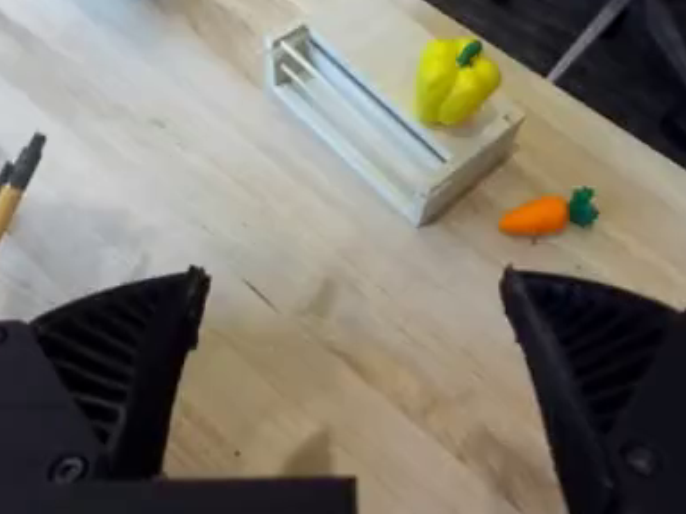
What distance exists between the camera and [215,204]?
524 millimetres

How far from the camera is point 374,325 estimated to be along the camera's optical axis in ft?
1.601

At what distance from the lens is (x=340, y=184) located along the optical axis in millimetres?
535

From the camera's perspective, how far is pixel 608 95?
5.371ft

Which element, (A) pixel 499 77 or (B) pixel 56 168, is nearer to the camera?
(A) pixel 499 77

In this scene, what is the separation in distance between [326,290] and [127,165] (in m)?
0.195

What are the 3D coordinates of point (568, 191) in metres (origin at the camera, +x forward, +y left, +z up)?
(0.543, -0.188, 0.055)

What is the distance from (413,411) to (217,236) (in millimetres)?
200

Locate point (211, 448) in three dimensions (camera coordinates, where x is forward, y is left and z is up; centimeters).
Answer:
(45.0, 8.9, -13.1)

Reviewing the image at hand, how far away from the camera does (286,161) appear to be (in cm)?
54.3

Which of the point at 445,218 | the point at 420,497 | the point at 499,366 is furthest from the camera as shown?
the point at 445,218

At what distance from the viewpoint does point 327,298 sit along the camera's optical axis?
19.50 inches

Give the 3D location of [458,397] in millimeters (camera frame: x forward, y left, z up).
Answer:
(469, -82, -100)

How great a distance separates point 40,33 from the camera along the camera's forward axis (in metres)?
0.586

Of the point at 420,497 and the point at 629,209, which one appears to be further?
the point at 629,209

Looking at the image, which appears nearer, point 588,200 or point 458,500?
point 458,500

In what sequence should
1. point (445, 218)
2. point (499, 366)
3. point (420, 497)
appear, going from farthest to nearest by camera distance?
1. point (445, 218)
2. point (499, 366)
3. point (420, 497)

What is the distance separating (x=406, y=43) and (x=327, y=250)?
18.0 centimetres

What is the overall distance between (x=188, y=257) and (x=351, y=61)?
200 millimetres

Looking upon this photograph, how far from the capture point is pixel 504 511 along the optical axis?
440 millimetres

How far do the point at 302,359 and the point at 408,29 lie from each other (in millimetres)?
280

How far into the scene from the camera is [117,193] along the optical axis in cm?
52.5

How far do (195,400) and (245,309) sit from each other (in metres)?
0.074
